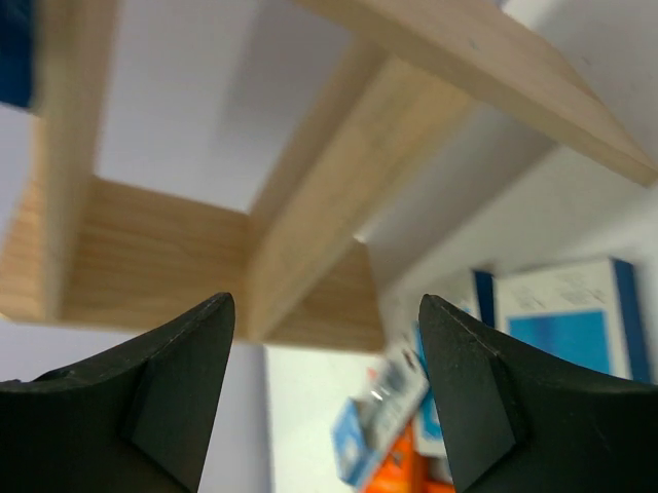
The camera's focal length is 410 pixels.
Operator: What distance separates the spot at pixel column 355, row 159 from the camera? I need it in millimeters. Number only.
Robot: 346
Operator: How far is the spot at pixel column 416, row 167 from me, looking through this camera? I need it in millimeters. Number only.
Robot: 285
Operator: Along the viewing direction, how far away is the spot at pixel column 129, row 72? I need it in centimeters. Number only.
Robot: 52.5
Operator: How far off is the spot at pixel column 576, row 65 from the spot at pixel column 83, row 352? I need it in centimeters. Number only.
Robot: 94.8
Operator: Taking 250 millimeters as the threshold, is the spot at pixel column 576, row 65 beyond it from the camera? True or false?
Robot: True
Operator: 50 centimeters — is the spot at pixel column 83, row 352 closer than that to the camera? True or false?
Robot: False
